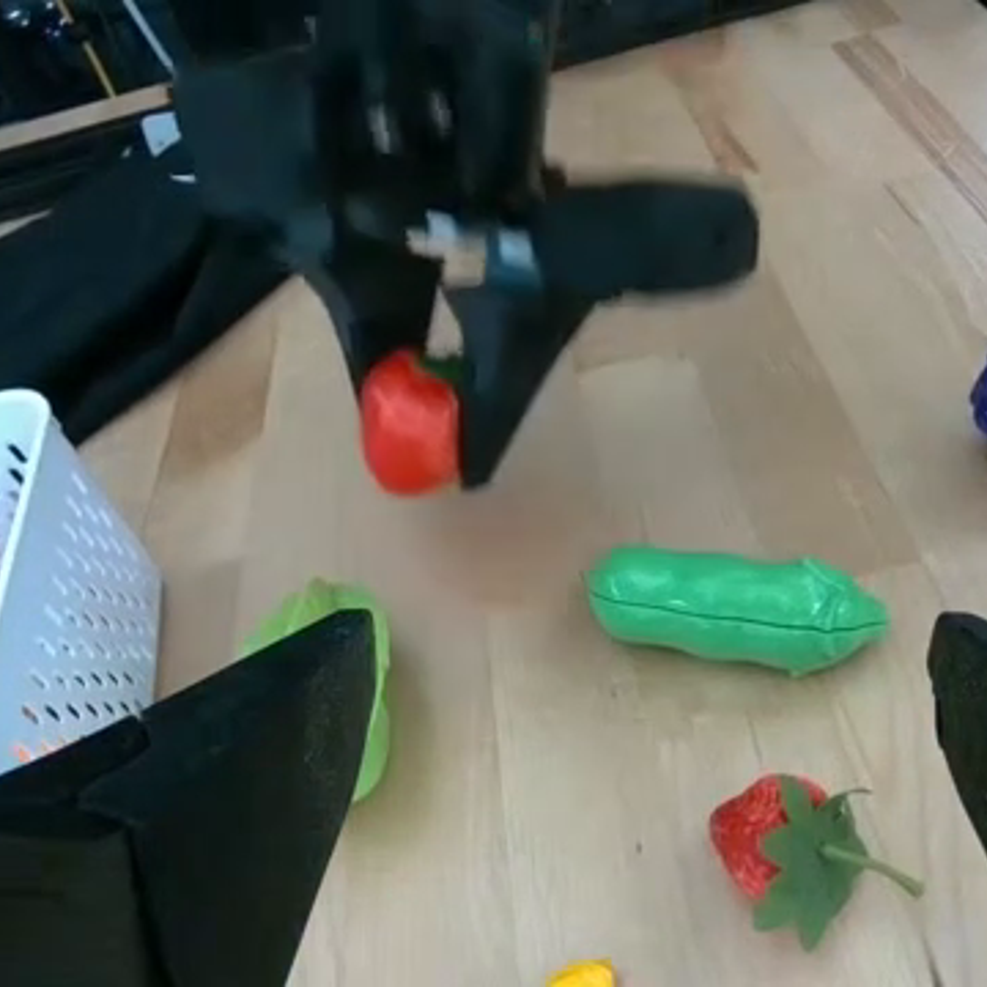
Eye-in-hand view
Is the strawberry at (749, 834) still farther away than 20 cm along the line the tool tip is pointing? (yes/no)
no
How far left or right should I steer the arm to line up with the strawberry? No need to be exact.
3 cm right
On the wrist camera, does the arm need to shift up or down to be pointed dead at the strawberry?
down
